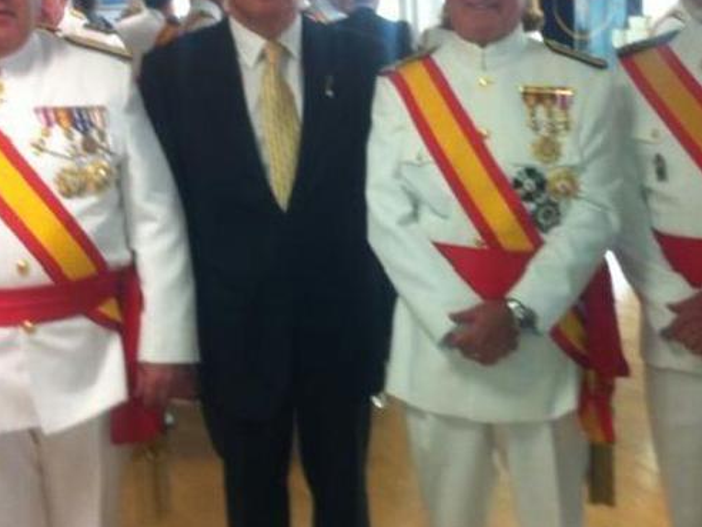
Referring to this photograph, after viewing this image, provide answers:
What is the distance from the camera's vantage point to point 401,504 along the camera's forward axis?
10.8ft

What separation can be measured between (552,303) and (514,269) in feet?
0.35

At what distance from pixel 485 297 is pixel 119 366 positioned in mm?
663

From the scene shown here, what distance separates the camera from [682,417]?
6.96 ft

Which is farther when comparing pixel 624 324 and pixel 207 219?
pixel 624 324

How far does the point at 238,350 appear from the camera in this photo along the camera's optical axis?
2.18 m

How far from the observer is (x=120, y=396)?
210 centimetres

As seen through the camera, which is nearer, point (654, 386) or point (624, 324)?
point (654, 386)

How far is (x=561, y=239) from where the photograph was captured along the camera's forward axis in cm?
198

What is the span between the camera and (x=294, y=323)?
2192 millimetres

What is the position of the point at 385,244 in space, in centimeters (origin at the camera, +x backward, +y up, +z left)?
(-208, 3, -6)

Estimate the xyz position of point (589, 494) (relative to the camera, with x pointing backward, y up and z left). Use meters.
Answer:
(-2.25, -0.45, -0.47)

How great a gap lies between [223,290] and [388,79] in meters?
0.50

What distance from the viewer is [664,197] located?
2.10m

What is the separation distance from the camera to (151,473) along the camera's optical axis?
2.39 meters

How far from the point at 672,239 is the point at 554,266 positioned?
269mm

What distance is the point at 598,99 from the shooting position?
205 centimetres

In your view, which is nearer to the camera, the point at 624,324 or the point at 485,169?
the point at 485,169

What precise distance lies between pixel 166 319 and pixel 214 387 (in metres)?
0.23

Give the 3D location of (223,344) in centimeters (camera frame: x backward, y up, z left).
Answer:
(-219, -15, 24)

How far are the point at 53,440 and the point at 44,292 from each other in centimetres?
28
